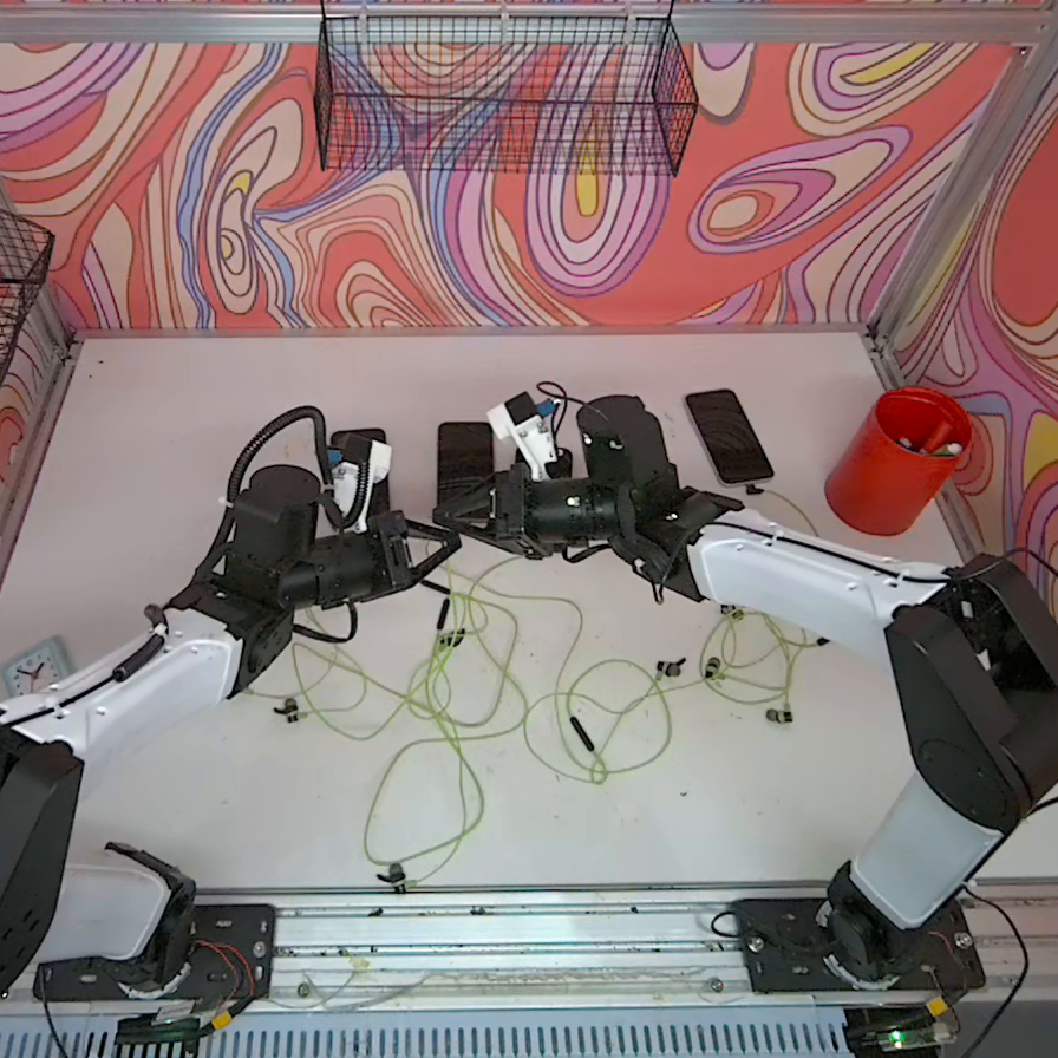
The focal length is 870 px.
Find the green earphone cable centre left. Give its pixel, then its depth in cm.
(415, 876), 79.5 cm
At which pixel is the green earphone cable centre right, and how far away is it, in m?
(567, 691), 0.899 m
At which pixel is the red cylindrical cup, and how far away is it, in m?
(910, 442), 1.013 m
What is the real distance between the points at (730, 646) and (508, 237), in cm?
58.0
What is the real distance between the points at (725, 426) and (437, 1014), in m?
0.733
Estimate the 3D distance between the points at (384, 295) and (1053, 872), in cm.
97.0
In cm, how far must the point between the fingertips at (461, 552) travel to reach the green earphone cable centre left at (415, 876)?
29.9
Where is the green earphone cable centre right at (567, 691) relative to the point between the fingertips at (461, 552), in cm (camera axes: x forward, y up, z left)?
8.5, -15.8, -11.3
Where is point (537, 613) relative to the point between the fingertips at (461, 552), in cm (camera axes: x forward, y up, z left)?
14.2, -9.0, -8.9
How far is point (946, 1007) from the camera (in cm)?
72.3
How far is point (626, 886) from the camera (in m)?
0.802
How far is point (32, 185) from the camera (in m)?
1.069
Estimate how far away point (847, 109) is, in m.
1.014
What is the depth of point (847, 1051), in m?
0.714
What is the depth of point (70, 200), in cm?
109.5
